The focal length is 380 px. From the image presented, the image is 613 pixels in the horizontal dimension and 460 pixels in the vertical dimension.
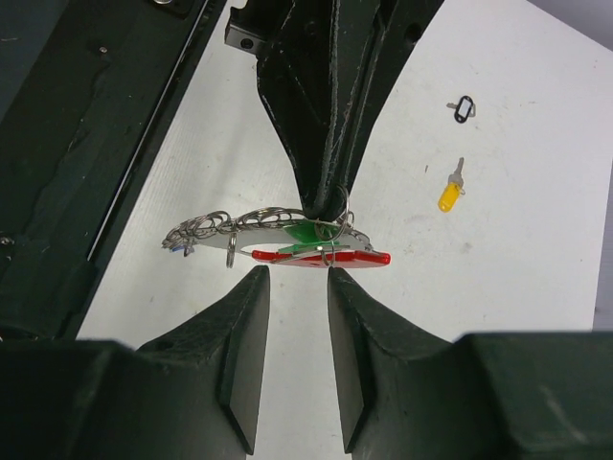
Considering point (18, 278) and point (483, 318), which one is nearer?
point (18, 278)

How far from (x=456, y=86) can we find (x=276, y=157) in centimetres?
32.5

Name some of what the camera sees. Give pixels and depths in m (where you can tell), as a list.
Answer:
- keyring (215,227)
- yellow key (449,190): 0.557 m
- green key (308,233): 0.168 m

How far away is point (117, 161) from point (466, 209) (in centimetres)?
47.9

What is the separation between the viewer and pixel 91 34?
0.442m

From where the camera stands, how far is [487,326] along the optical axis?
0.549 metres

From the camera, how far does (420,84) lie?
574 millimetres

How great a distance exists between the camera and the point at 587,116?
0.670m

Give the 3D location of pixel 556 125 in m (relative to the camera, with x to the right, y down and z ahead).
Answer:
(0.434, -0.179, 0.644)

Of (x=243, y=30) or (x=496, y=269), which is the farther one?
(x=496, y=269)

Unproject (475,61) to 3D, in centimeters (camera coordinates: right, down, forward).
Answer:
(28.0, -27.3, 61.3)

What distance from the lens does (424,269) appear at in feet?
1.725

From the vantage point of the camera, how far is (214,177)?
1.511ft

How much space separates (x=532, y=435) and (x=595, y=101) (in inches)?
34.17

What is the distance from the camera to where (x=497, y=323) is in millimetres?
547

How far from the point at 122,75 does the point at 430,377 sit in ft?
1.663

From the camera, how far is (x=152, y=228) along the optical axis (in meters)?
0.431

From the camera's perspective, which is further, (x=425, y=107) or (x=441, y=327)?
(x=425, y=107)
